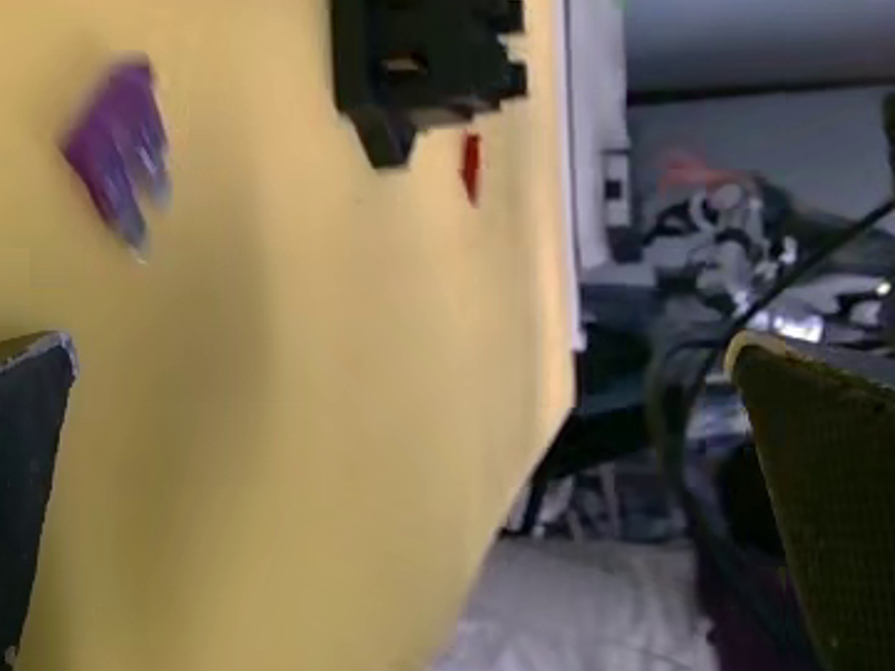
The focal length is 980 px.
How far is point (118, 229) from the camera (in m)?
0.114
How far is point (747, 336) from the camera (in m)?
0.103
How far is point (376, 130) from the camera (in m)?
0.206
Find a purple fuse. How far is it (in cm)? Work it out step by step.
Pixel: (118, 145)
Opposite edges: (100, 79), (137, 251)
Size in pixels = sqrt((137 - 100)**2 + (251 - 79)**2) = 176 px
True size ~ 2.0 cm
Depth = focal length * true size / size in pixels = 980 * 2.0 / 176 = 11.1 cm
